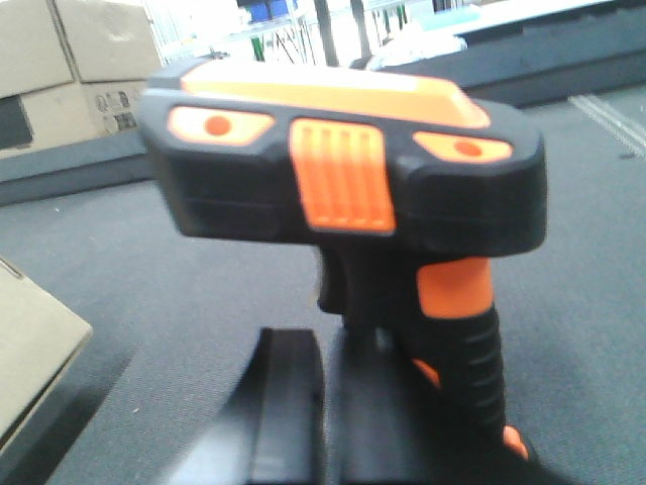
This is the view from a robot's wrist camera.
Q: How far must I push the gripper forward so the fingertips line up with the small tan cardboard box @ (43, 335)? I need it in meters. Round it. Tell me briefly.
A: The axial distance from the jaws to the small tan cardboard box @ (43, 335) is 0.15 m.
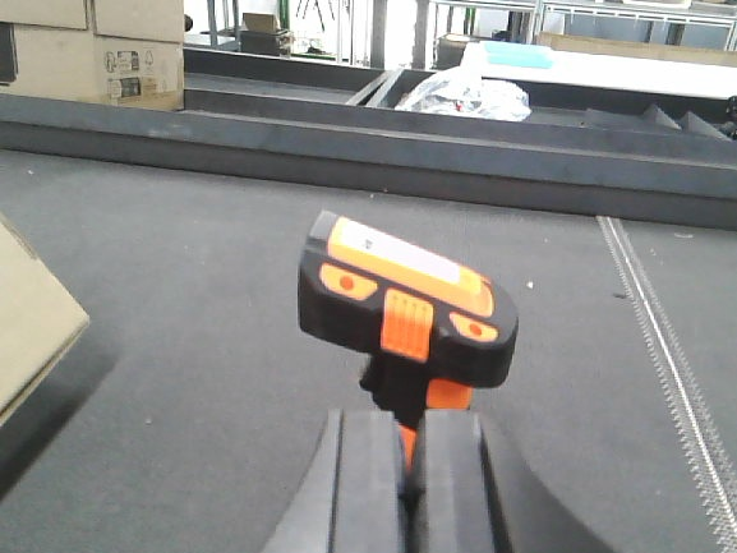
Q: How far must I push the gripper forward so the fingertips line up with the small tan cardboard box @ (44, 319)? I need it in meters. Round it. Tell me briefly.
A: The axial distance from the jaws to the small tan cardboard box @ (44, 319) is 0.26 m.
